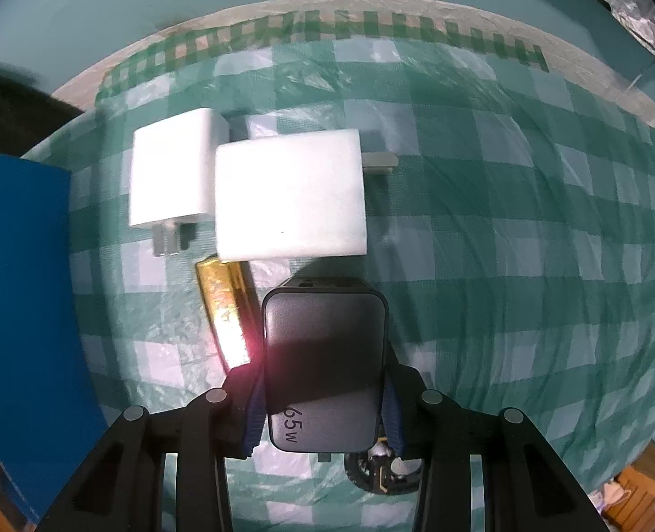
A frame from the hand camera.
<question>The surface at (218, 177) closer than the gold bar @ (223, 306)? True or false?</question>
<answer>True</answer>
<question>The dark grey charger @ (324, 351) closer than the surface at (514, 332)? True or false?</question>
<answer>True</answer>
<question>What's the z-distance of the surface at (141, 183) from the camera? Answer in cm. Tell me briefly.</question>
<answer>The surface at (141, 183) is at a depth of 10.8 cm.</answer>
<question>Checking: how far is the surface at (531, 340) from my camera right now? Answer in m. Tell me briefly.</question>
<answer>The z-distance from the camera to the surface at (531, 340) is 0.125 m.</answer>
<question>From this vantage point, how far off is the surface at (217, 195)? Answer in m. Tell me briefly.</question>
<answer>Looking through the camera, the surface at (217, 195) is about 0.103 m away.</answer>
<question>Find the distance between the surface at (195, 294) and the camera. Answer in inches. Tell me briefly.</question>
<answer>Along the camera's viewing axis, the surface at (195, 294) is 5.3 in out.</answer>
